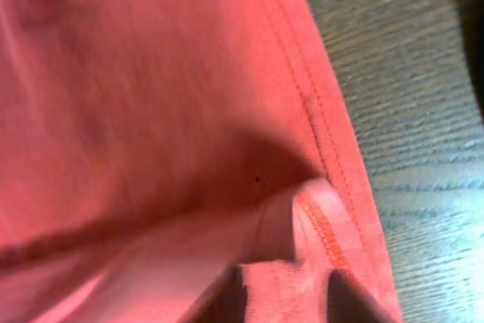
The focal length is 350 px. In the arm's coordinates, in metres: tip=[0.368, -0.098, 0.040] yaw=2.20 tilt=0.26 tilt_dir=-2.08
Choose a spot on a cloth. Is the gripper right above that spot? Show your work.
Cloth: pixel (152, 162)
Spot straight below the gripper: (296, 230)
Error right in the image ≈ -0.058 m
Error up in the image ≈ 0.022 m
Image right, in the arm's axes = (cos(yaw), sin(yaw)) = (cos(2.20), sin(2.20)) = (-0.589, 0.808)
Image up, in the arm's axes = (-sin(yaw), cos(yaw)) = (-0.808, -0.589)
Move = error right × image right + error up × image up = -0.058 × (-0.589, 0.808) + 0.022 × (-0.808, -0.589) = (0.016, -0.060) m
Goal = tip + move = (0.368, -0.098) + (0.016, -0.060) = (0.384, -0.158) m
Length of the move = √(0.016² + (-0.060)²) = 0.062 m
Lined up (within 0.02 m)? 0.062 ≥ 0.02, so no
